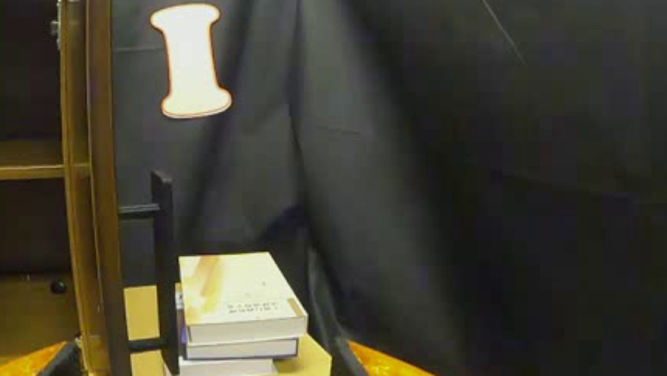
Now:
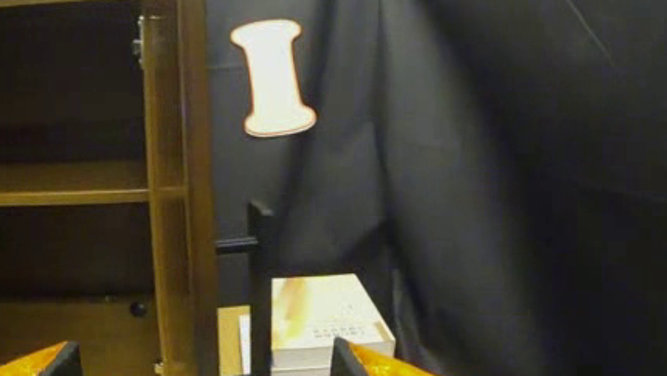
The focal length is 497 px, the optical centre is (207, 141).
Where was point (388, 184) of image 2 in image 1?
[302, 166]
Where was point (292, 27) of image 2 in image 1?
[211, 11]
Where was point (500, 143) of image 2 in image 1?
[410, 128]
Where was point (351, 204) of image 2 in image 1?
[266, 185]
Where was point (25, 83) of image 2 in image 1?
out of view
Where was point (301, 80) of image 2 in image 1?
[218, 63]
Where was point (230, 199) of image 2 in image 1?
[139, 173]
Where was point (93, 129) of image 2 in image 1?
[9, 108]
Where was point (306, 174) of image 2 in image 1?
[222, 155]
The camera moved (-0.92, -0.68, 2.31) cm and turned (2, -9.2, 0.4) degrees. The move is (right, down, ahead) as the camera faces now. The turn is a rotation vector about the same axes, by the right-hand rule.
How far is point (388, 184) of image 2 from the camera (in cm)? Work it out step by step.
Match in image 1: (302, 166)
Lens distortion: too large to triangulate
Depth by eye ≈ 115.7 cm
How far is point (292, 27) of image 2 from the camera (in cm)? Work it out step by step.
Match in image 1: (211, 11)
Lens distortion: too large to triangulate
Depth by eye ≈ 123.2 cm
